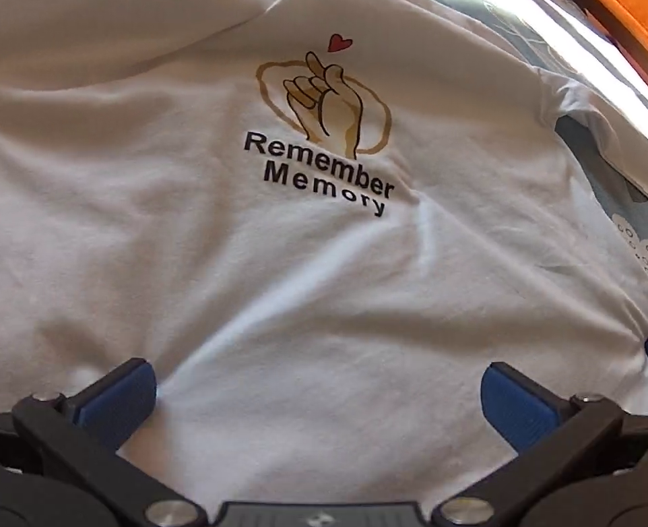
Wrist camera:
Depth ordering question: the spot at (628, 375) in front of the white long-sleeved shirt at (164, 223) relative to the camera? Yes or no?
no
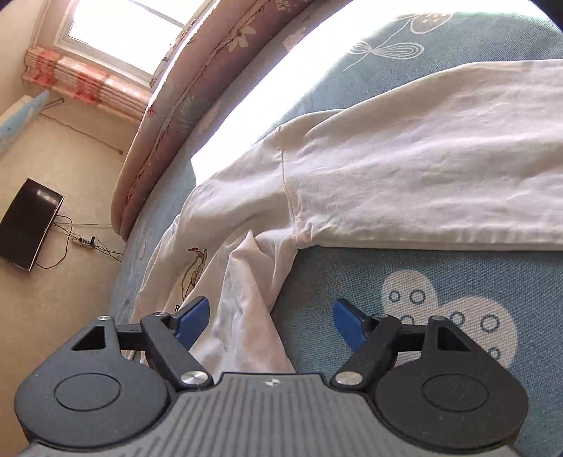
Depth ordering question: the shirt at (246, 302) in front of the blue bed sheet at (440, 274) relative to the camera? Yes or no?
no
